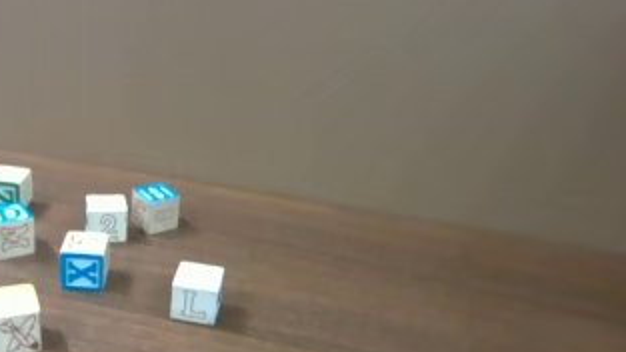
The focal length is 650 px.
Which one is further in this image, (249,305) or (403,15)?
(403,15)

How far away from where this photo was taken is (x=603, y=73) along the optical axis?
1.909 ft

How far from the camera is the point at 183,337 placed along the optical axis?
0.404 m

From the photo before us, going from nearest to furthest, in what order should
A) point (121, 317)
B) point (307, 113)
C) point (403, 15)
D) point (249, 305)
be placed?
point (121, 317) < point (249, 305) < point (403, 15) < point (307, 113)

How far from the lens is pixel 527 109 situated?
597mm

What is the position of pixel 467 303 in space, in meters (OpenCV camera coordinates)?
(0.117, 0.098, 0.505)

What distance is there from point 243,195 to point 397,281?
0.183 meters

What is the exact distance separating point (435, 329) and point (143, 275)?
0.213m

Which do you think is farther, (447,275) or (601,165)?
(601,165)

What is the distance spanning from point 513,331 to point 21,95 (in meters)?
0.494

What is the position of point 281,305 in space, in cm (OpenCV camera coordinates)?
(-2.3, 9.2, 45.8)

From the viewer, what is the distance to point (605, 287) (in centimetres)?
56.6

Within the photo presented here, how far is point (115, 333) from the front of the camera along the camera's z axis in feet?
1.298

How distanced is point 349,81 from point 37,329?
351 mm

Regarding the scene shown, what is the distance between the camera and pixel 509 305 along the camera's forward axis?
1.683 feet

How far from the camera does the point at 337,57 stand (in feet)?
1.936

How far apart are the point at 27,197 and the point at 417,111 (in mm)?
349

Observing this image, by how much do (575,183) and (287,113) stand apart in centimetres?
27.2

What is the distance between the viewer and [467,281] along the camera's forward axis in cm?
53.7

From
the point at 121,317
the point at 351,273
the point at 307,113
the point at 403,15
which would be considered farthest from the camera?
the point at 307,113

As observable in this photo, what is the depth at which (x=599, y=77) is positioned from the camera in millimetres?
584

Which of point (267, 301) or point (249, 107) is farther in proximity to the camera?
point (249, 107)

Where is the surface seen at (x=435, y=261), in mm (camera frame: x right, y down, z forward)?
(103, 73, 562)
